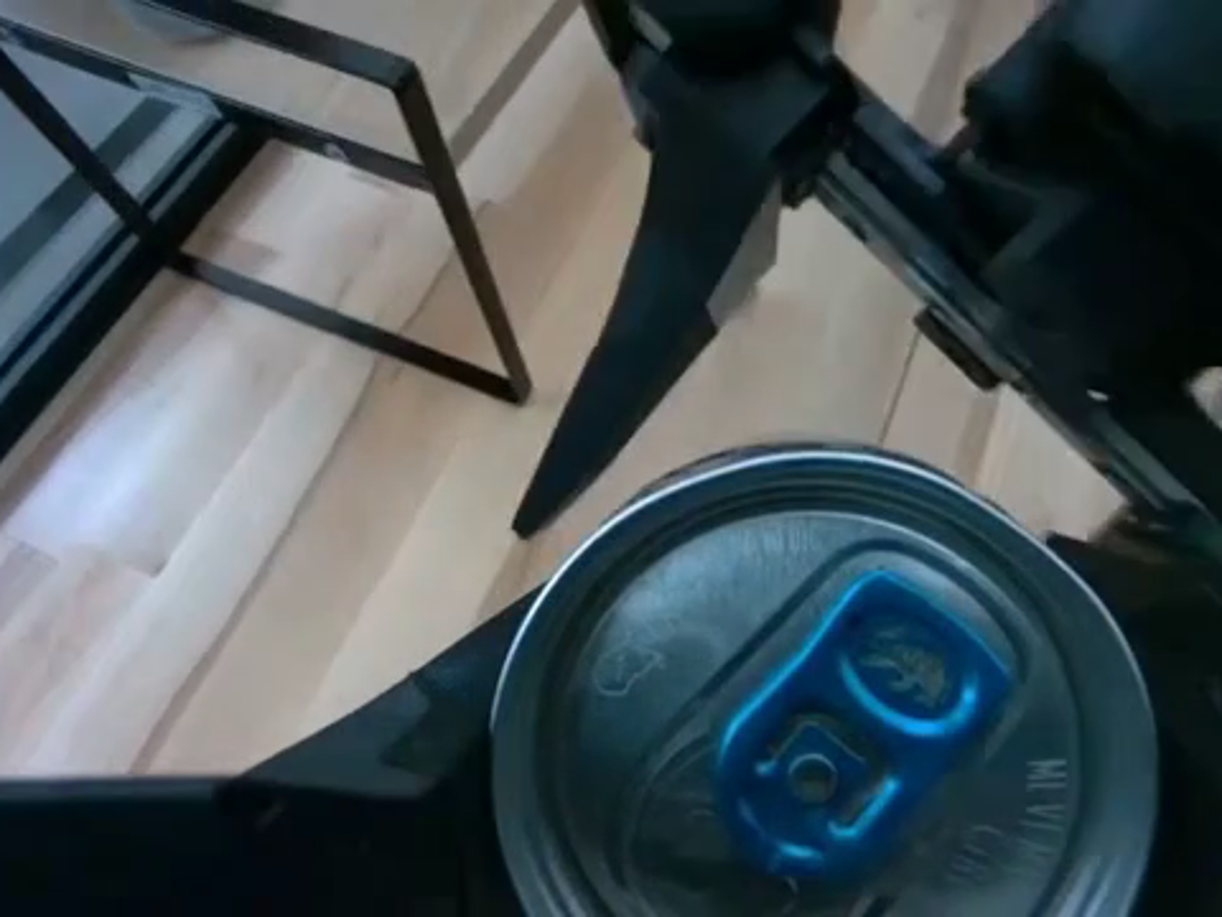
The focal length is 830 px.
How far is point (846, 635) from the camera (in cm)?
7.1
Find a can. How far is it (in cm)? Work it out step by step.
Location: (821, 714)
Endpoints: (502, 680), (1139, 680)
Apparent span = 1139 - 502 = 637 px
True span ≈ 5.4 cm
Depth = focal length · true span / apparent span = 830 · 5.4 / 637 = 7.0 cm
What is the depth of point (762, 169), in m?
0.121
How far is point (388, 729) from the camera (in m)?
0.064
